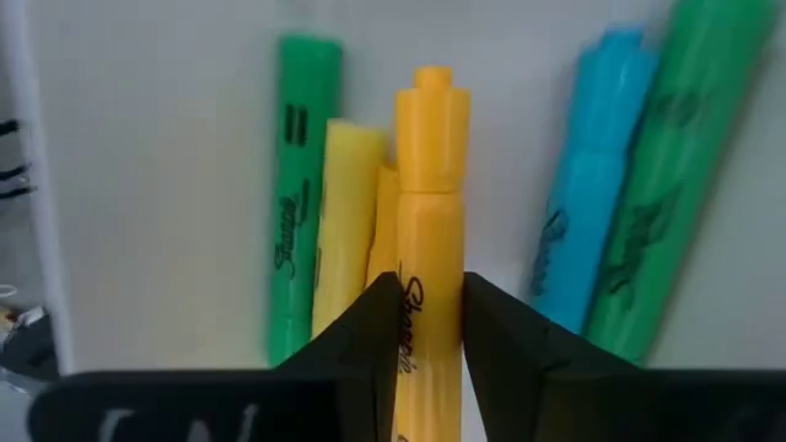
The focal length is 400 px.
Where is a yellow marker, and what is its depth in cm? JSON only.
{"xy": [432, 106], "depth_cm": 8.8}
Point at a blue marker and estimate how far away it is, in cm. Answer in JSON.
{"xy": [618, 66], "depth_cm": 9.8}
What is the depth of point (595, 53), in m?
0.100
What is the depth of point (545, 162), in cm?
11.4
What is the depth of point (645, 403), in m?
0.038
